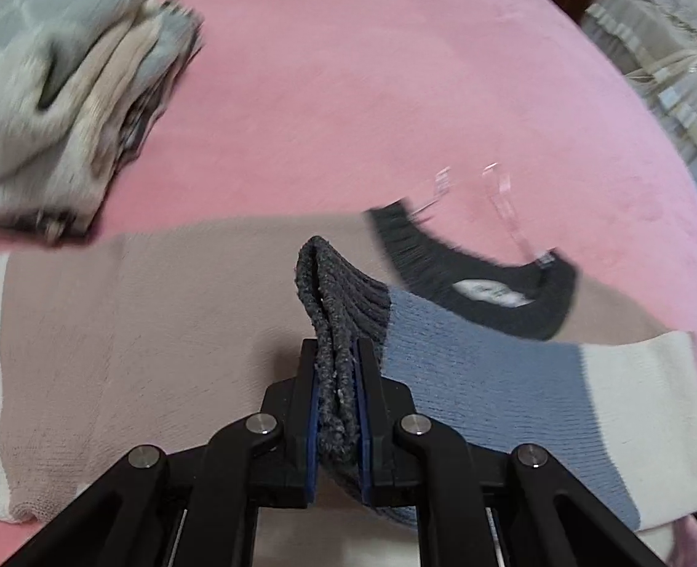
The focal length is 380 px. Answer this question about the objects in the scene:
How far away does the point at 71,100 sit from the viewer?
15.0cm

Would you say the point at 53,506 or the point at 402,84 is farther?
the point at 402,84

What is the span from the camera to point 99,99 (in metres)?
0.170

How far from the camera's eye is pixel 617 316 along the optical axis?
0.257 meters

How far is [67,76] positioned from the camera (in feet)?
0.491

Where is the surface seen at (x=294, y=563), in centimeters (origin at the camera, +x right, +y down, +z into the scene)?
(-2.2, 13.1, 14.1)

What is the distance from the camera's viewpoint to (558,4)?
1.908 meters

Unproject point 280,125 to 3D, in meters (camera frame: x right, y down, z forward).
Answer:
(-0.053, -0.124, 0.279)

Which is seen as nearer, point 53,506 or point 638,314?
point 53,506

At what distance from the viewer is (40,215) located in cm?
17.4

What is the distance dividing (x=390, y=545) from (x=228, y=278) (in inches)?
6.46

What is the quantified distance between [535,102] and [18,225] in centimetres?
55.0

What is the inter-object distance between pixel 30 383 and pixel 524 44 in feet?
2.585

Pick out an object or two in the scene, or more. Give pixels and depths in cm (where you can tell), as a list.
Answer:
- clear plastic hanger (546, 259)
- pink bed (363, 84): 33.1 cm
- dark collar (525, 321): 23.2 cm
- striped knit sweater (86, 330): 16.6 cm

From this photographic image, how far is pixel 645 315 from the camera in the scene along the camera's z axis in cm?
27.0

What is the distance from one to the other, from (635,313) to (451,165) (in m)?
0.213

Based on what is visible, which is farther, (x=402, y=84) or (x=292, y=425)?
(x=402, y=84)

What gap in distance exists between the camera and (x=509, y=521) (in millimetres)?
60
